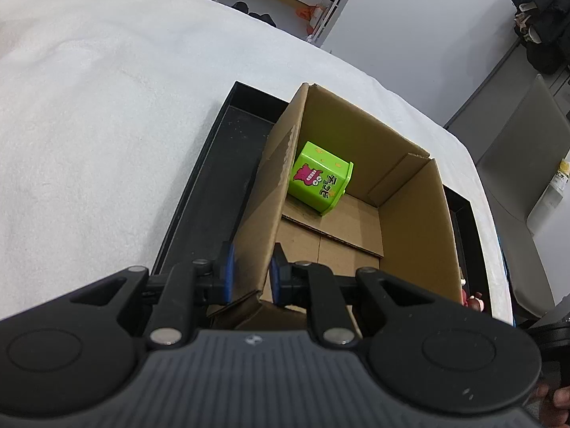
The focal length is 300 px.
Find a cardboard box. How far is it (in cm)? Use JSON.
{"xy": [391, 223], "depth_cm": 27.0}
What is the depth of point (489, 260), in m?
0.371
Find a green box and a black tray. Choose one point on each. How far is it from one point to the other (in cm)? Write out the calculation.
Green box: at (318, 180), depth ~ 24.7 cm
Black tray: at (210, 207), depth ~ 25.2 cm
Difference in the image plane ~ 9.4 cm
Depth difference = 25.2 - 24.7 = 0.5 cm
Distance = sqrt(difference in the image plane**2 + depth difference**2) = sqrt(9.4**2 + 0.5**2) = 9.4 cm
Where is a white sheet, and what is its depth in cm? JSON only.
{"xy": [102, 88], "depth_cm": 29.9}
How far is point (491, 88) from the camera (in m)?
1.179
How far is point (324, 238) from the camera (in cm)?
25.5
